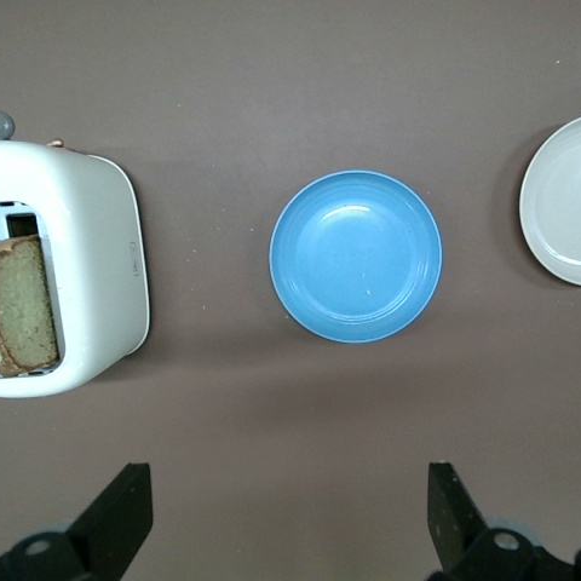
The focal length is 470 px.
The slice or the blue plate at [356, 241]: which is more compact in the real world?

The slice.

which way does the blue plate at [356, 241] need to move to get to the white toaster? left or right?

Left.

Going by the photo, to move the slice to where the blue plate at [356, 241] is, would you go right or left?

Right.

compared to the slice, is the blue plate at [356, 241] farther from or closer to the camera?

Farther.

When the slice is moved to the white toaster, is the motion up or down in the image?

Up.

